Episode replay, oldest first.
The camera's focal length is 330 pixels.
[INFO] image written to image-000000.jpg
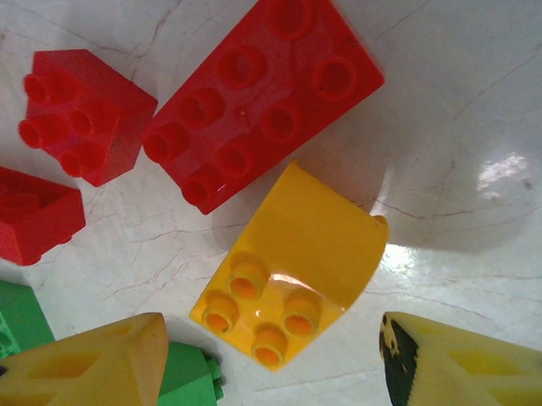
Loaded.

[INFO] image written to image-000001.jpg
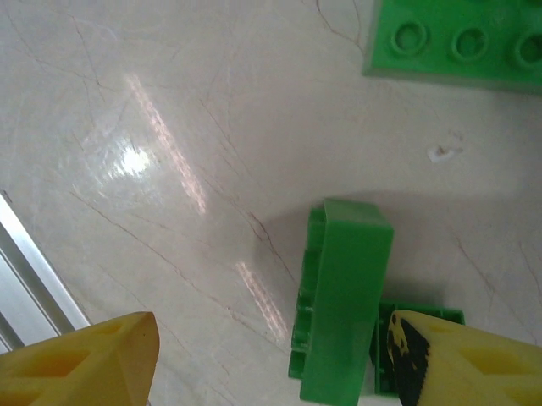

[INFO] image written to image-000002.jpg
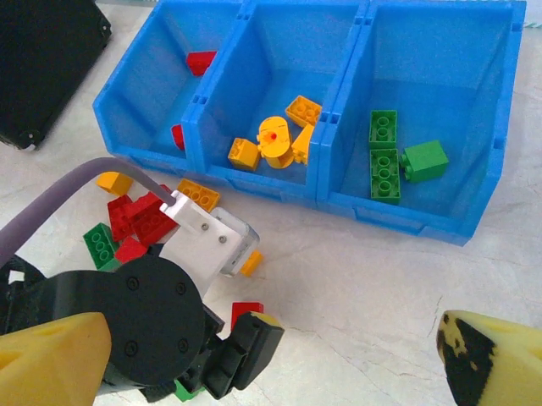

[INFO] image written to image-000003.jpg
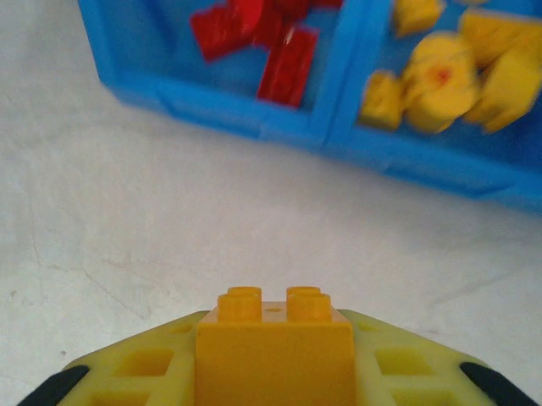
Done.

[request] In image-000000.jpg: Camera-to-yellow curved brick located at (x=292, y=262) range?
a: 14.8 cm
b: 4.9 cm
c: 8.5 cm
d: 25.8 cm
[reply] c
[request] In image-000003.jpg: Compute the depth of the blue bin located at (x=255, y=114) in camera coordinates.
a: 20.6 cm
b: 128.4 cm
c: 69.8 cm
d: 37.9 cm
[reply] a
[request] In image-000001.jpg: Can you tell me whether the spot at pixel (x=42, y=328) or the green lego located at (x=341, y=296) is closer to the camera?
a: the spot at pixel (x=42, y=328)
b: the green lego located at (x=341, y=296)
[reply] b
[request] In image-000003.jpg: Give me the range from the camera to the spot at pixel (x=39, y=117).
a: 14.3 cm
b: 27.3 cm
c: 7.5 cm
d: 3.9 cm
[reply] b
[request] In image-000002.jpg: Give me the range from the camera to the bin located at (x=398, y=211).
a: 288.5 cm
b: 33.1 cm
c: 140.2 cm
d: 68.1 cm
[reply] b
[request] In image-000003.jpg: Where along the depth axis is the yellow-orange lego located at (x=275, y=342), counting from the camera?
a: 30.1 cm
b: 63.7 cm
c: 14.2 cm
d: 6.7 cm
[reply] d
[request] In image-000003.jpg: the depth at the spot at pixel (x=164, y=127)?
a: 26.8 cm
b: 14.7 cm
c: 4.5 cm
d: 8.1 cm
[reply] a
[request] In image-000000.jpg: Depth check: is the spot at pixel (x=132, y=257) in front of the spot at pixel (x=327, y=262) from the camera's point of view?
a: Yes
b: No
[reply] b
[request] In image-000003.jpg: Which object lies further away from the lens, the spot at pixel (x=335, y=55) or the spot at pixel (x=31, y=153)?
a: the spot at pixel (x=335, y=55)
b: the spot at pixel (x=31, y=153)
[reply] b
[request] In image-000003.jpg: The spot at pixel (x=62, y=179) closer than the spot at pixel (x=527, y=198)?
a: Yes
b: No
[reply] b
